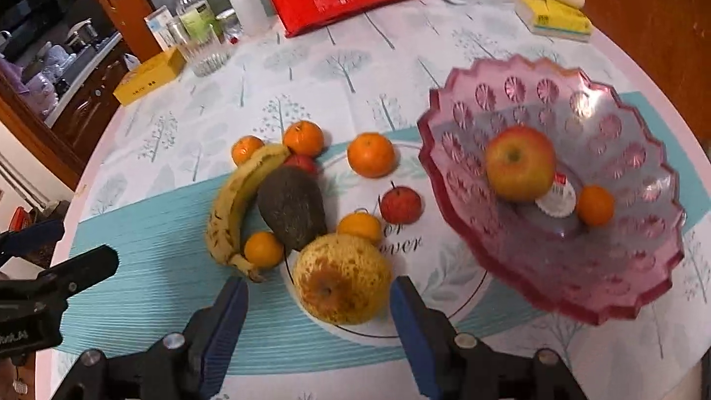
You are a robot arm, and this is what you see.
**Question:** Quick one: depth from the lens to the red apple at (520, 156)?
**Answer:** Approx. 19.7 centimetres.

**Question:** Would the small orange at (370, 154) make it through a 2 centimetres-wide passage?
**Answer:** No.

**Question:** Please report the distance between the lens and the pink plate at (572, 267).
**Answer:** Approx. 17.1 centimetres.

